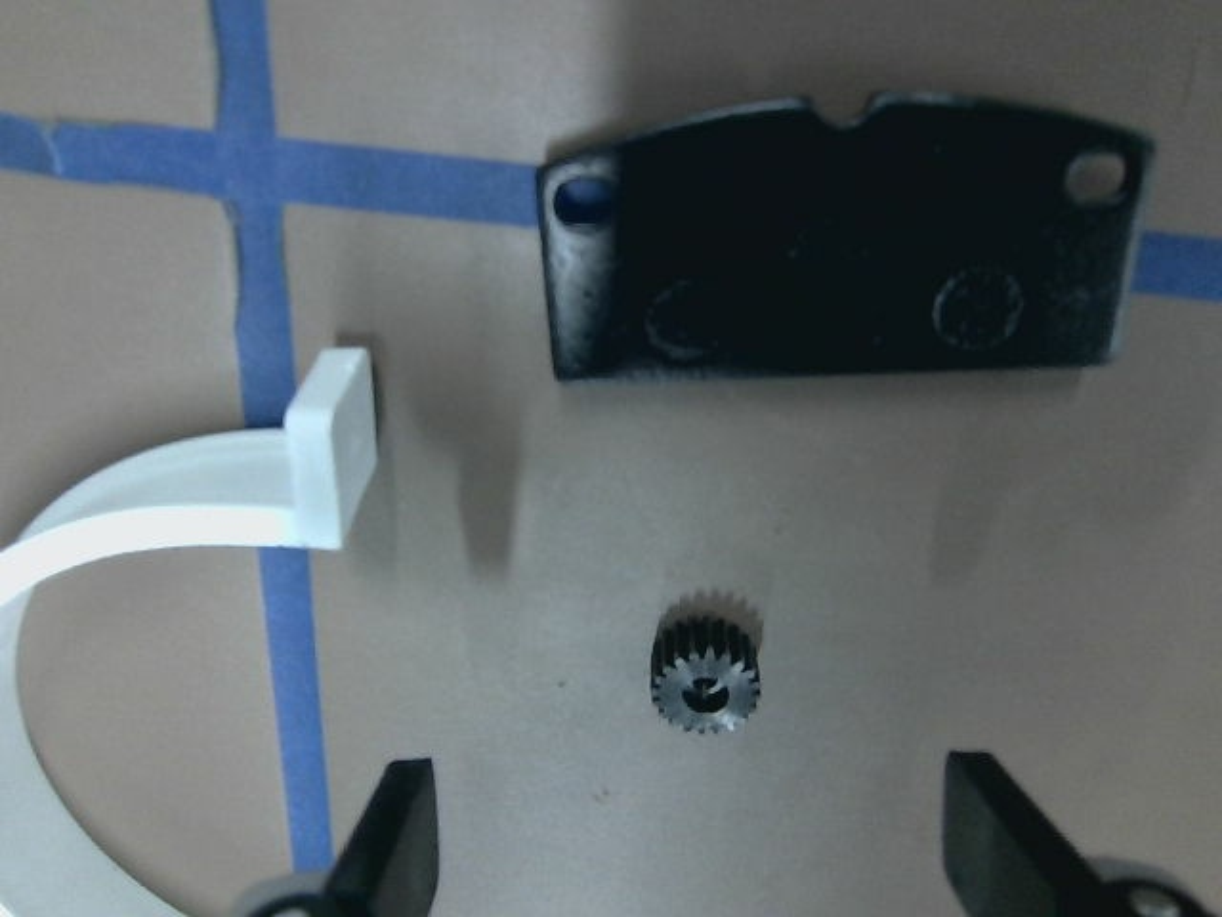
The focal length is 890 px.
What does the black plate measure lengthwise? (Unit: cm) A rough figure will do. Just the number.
9
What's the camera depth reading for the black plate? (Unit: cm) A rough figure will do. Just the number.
13
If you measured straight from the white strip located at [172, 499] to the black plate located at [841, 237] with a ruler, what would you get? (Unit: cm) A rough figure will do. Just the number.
11
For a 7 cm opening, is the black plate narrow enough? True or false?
true
